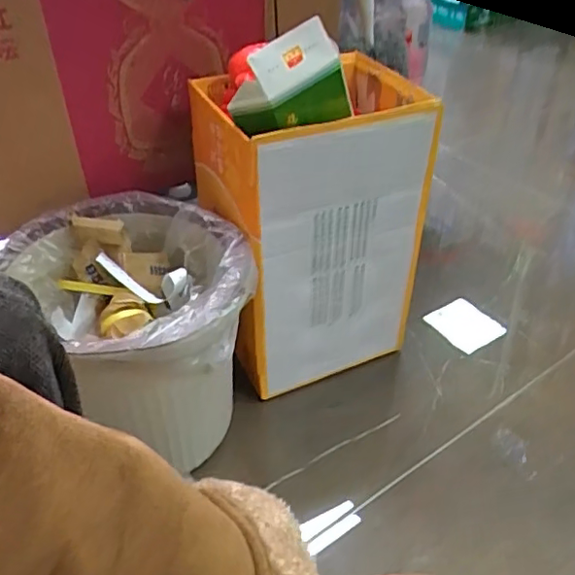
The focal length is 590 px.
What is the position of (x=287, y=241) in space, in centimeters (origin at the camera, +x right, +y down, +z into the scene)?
(-0.1, -5.2, 66.8)

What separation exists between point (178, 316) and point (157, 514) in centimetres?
30.1

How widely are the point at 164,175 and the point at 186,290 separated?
0.705ft

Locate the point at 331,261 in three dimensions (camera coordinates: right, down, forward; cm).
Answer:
(5.3, -3.1, 71.2)

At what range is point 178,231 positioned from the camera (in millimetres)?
716

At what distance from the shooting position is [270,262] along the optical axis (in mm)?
684

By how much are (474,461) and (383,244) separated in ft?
0.994

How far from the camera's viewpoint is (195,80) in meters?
0.699

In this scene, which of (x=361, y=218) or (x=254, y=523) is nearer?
(x=254, y=523)

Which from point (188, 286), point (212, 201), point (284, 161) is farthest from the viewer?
point (212, 201)

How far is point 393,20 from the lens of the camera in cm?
92.7

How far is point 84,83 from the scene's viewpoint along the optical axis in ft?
2.359

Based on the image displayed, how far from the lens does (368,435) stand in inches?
30.93

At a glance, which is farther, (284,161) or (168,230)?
(168,230)

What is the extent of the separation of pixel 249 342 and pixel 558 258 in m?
1.092

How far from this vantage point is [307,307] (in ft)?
2.487

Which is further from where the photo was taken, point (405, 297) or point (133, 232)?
point (405, 297)

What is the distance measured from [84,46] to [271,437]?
52.7cm

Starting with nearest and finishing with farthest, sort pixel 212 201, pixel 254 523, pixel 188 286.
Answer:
pixel 254 523 → pixel 188 286 → pixel 212 201

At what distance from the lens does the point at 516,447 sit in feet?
2.510

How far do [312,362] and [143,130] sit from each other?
0.393 metres

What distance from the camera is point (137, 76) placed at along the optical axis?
75.2 centimetres

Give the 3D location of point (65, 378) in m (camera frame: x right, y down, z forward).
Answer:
(-0.132, 0.054, 0.349)
